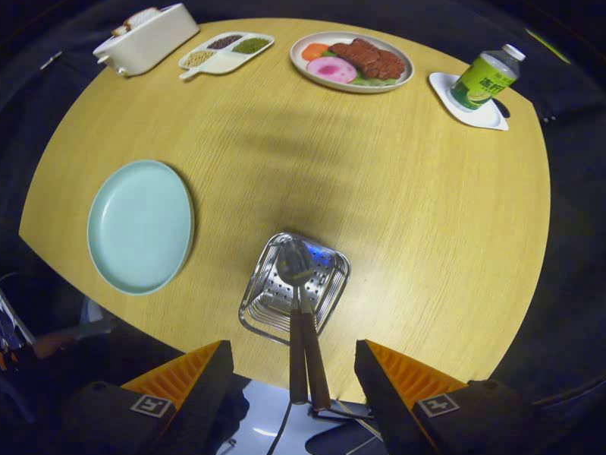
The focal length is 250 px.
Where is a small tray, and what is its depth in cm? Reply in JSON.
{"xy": [266, 301], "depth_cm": 29.1}
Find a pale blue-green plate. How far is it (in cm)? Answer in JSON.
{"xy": [142, 216], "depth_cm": 30.6}
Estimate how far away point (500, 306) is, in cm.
26.6
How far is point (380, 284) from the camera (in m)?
0.29
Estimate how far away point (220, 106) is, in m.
0.31
